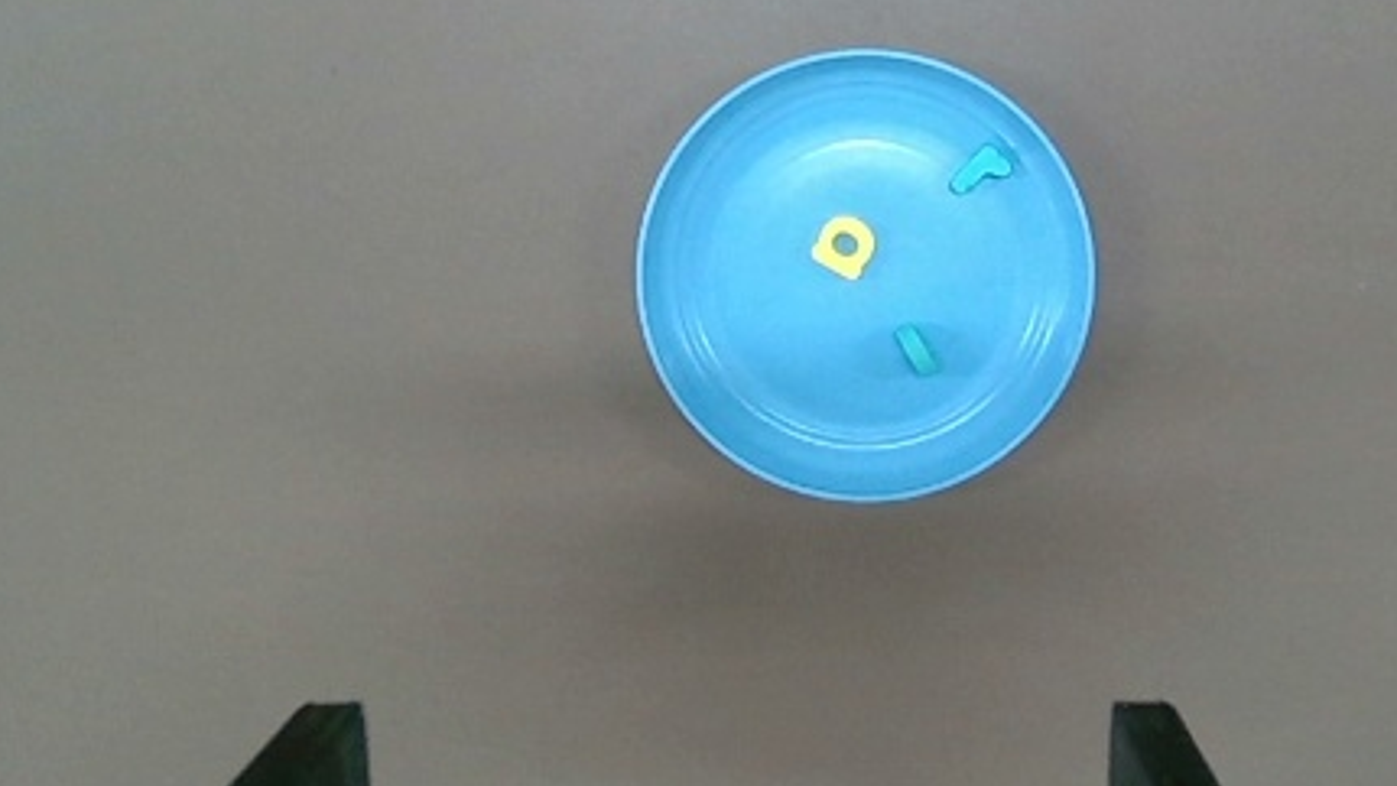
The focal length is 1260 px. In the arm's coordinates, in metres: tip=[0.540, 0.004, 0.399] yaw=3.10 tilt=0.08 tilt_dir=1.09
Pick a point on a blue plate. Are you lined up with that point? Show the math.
Blue plate: at (865, 238)
Where the gripper would land: (829, 250)
Error right in the picture ≈ 0.016 m
Error up in the picture ≈ 0.005 m
Picture right, in the arm's axes = (cos(yaw), sin(yaw)) = (cos(3.10), sin(3.10)) = (-0.999, 0.042)
Picture up, in the arm's axes = (-sin(yaw), cos(yaw)) = (-0.042, -0.999)
Move = error right × picture right + error up × picture up = 0.016 × (-0.999, 0.042) + 0.005 × (-0.042, -0.999) = (-0.016, -0.004) m
New position = tip + move = (0.540, 0.004) + (-0.016, -0.004) = (0.524, 0.000) m
Length of the move = √((-0.016)² + (-0.004)²) = 0.016 m
Lined up (within 0.02 m)? 0.016 < 0.02, so yes
